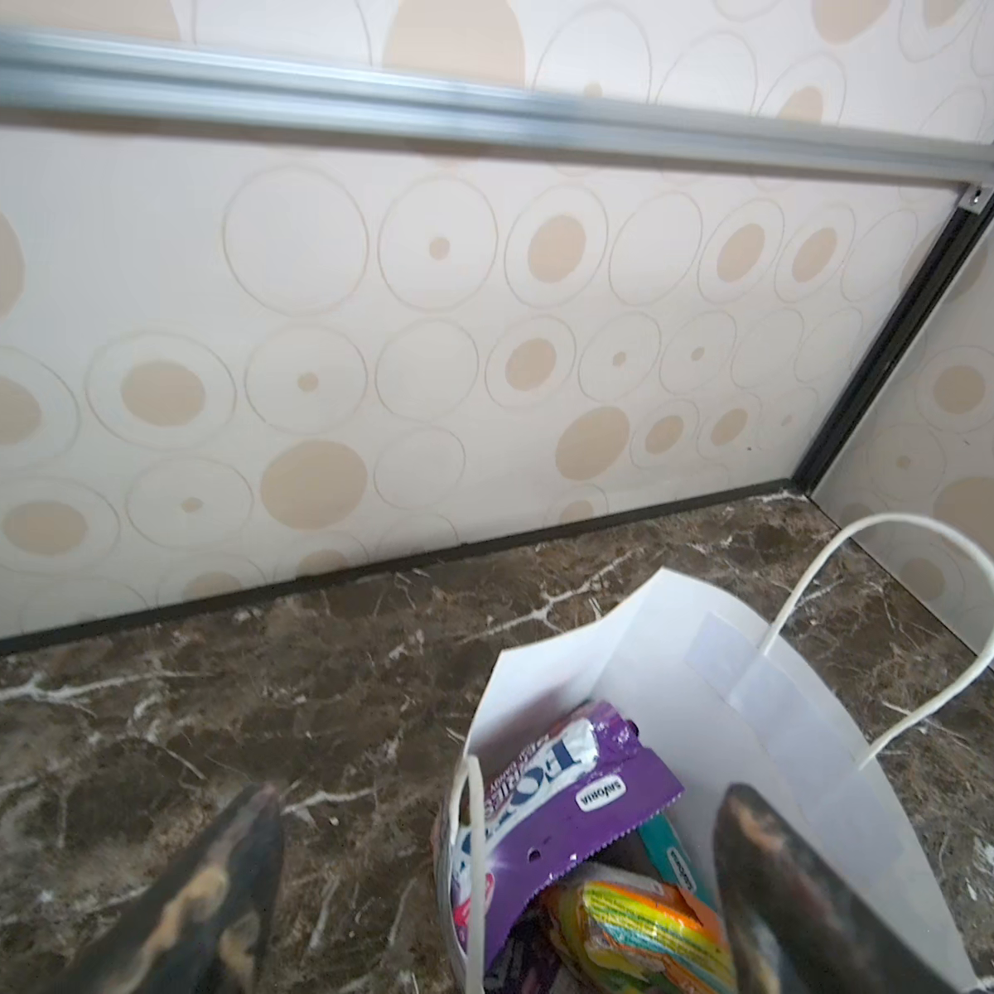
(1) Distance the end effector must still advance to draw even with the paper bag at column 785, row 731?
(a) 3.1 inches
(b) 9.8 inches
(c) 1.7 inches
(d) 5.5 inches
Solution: d
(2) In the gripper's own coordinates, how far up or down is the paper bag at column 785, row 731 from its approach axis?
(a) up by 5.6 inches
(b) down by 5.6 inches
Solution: b
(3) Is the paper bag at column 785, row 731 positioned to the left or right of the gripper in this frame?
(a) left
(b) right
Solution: b
